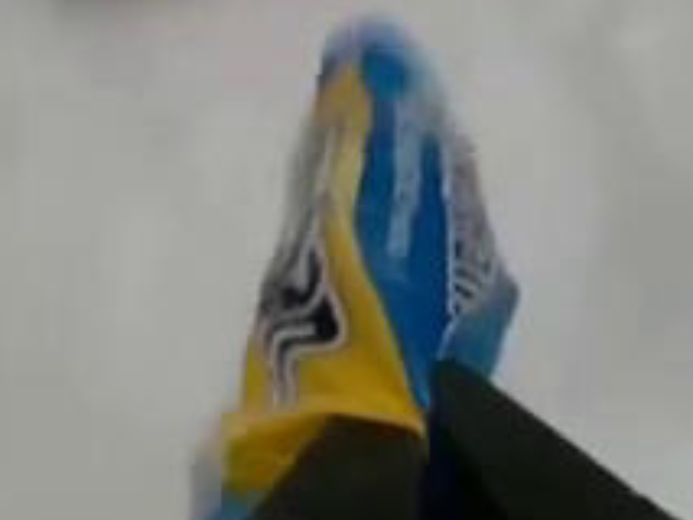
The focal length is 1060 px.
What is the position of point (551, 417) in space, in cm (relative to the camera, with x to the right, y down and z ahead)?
(5.1, 3.9, 26.7)

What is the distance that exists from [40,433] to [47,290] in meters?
0.043

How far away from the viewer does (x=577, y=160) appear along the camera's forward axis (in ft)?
0.991

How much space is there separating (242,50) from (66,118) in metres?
0.060

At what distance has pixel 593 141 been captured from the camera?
0.304m

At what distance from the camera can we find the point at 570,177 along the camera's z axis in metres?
0.300

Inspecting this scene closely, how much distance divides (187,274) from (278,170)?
41 mm

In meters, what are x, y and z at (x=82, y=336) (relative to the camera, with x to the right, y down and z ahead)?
(-0.075, 0.022, 0.297)

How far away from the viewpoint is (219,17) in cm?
34.2

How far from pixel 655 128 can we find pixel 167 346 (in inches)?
5.96

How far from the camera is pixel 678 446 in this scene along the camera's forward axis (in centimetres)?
25.7

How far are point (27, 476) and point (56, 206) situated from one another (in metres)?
0.083

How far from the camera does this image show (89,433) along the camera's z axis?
0.284m

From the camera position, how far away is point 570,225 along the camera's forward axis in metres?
0.293

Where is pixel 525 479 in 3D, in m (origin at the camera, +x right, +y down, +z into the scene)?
(0.013, 0.016, 0.078)

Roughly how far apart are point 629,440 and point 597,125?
0.095m

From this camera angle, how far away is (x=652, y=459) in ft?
0.844

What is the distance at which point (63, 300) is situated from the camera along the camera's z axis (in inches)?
11.92
